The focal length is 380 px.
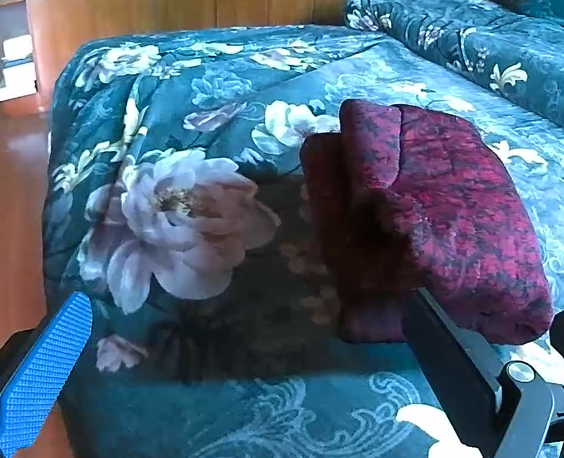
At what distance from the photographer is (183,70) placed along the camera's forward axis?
0.69m

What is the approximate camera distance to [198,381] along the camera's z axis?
260 mm

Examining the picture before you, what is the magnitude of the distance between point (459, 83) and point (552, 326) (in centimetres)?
106.6

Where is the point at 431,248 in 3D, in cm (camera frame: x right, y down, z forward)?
(9.0, 1.3, 21.9)

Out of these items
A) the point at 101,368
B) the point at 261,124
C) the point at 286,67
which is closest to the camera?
the point at 101,368

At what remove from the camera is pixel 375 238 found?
251 mm

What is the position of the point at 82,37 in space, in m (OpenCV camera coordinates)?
(-1.073, -1.019, 1.669)

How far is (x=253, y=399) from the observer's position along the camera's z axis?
244 millimetres

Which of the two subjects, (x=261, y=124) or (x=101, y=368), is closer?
(x=101, y=368)

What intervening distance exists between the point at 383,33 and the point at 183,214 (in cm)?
122.3

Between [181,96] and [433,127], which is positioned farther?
[181,96]

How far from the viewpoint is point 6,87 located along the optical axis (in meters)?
1.65

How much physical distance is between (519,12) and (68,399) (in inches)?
68.29

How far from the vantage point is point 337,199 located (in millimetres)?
316

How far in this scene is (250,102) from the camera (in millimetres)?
626

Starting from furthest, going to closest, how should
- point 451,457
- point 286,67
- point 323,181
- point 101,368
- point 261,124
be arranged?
point 286,67, point 261,124, point 323,181, point 101,368, point 451,457

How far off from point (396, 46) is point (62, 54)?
5.568 feet

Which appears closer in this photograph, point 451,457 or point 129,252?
point 451,457

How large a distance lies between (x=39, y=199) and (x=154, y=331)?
1.27 metres

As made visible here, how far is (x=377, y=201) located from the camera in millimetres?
251

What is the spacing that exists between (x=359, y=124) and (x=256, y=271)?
170 mm

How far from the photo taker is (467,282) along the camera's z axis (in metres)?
0.23

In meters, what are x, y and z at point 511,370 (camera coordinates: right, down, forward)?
(0.053, 0.034, 0.073)
